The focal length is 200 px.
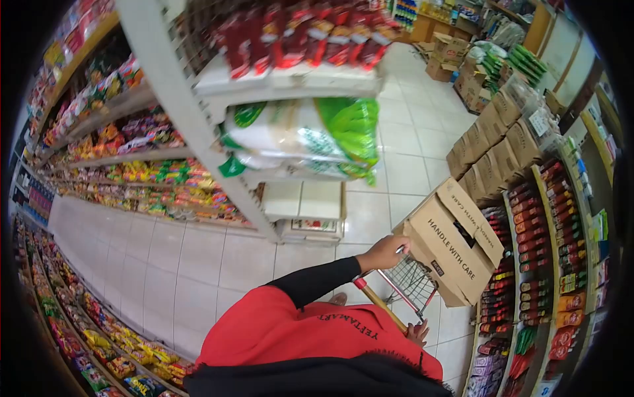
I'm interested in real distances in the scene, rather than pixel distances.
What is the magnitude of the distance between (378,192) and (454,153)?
87.1cm

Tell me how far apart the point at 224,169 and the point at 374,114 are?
0.429 meters

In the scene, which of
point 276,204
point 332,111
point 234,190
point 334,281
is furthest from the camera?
point 276,204

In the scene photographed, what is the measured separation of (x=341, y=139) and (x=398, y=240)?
26.0 cm

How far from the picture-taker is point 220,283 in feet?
4.132

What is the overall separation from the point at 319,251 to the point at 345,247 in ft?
0.610

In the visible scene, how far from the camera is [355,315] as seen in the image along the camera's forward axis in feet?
0.788

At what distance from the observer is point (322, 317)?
240 millimetres

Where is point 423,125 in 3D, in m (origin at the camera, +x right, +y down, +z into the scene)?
(1.189, -0.791, 2.007)

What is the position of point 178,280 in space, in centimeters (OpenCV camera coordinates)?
(-115.6, 70.2, 125.8)

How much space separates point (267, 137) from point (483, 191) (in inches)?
61.53

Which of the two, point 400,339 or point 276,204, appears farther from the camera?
point 276,204

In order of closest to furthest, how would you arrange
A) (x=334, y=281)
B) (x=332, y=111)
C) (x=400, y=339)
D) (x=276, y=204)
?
(x=400, y=339) → (x=334, y=281) → (x=332, y=111) → (x=276, y=204)

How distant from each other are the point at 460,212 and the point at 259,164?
770 mm

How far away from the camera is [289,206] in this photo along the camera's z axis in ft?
2.889

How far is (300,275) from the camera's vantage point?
1.260 ft

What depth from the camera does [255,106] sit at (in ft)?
1.416

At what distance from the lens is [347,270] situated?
40.3cm

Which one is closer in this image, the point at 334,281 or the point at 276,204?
the point at 334,281

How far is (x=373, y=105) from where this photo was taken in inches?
20.47

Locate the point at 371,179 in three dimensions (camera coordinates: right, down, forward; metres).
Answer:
(0.138, -0.041, 0.529)

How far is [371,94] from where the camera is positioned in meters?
0.300

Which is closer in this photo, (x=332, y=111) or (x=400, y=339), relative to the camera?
(x=400, y=339)
